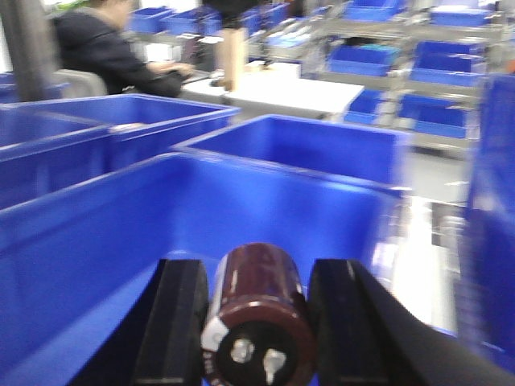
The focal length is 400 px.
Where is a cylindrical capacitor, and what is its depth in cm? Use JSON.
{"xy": [257, 318], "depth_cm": 10.3}
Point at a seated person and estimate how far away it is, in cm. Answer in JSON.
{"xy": [105, 48], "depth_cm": 153.9}
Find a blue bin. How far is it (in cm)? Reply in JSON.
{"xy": [96, 240], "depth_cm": 45.0}
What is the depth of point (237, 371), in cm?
10.0
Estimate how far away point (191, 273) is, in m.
0.11
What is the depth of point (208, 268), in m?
0.59
